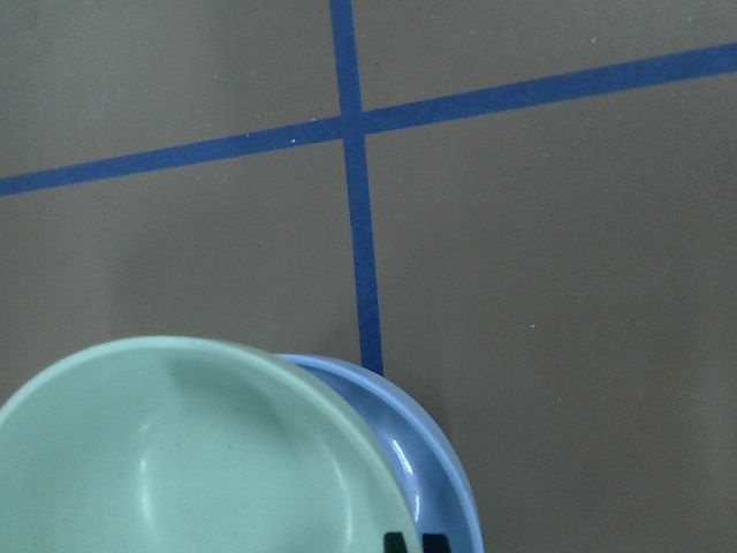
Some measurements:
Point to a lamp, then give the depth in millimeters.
no lamp in view

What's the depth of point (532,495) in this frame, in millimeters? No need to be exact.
213 mm

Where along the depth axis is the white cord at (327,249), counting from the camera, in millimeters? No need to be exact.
white cord not visible

